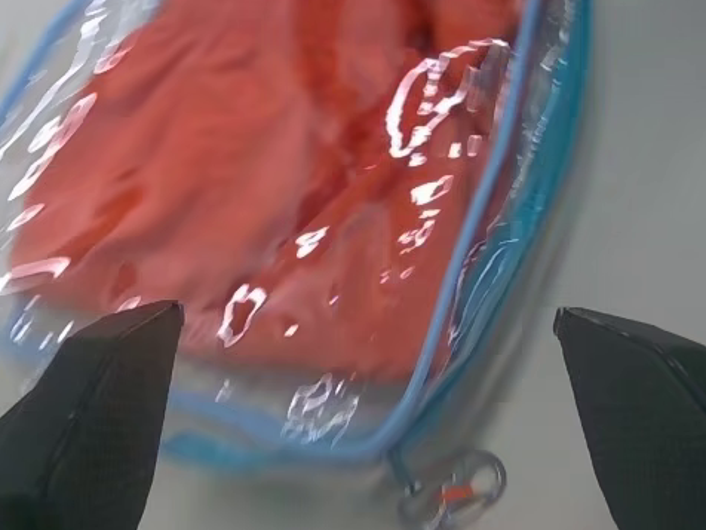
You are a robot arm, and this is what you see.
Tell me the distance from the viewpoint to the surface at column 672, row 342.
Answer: 3.0 in, roughly.
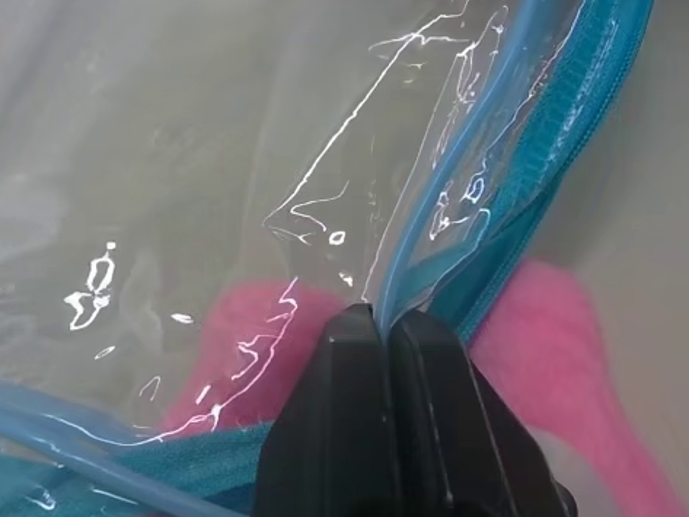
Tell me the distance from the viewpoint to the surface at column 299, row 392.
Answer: 2.7 in, roughly.
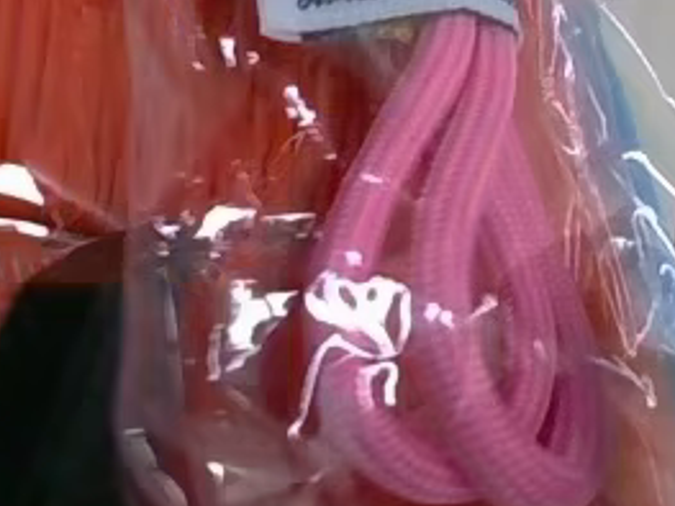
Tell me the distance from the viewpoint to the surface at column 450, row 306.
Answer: 3.4 in, roughly.
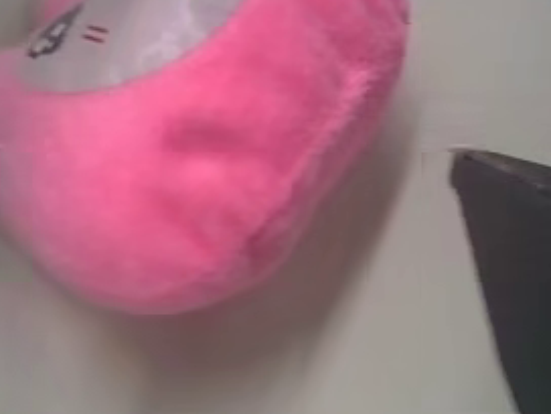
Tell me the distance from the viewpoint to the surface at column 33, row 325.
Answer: 7.2 in, roughly.
